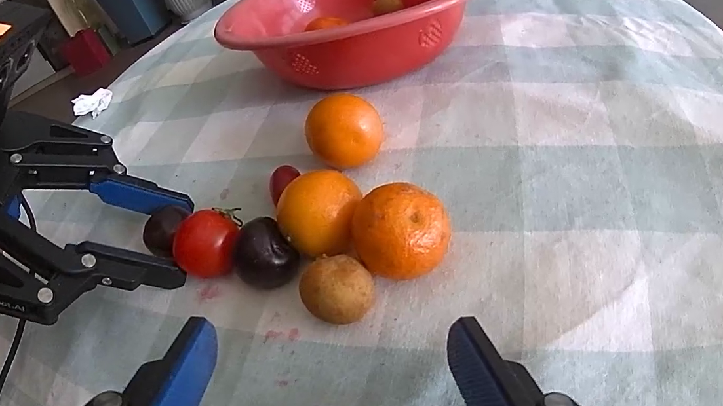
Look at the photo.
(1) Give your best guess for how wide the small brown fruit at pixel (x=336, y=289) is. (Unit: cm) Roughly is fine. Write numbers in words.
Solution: three centimetres
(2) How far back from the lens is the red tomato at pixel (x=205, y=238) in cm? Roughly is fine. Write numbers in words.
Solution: seventeen centimetres
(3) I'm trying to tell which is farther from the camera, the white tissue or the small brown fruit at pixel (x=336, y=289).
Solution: the white tissue
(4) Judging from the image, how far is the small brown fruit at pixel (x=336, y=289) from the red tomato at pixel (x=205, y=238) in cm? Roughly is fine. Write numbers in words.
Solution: seven centimetres
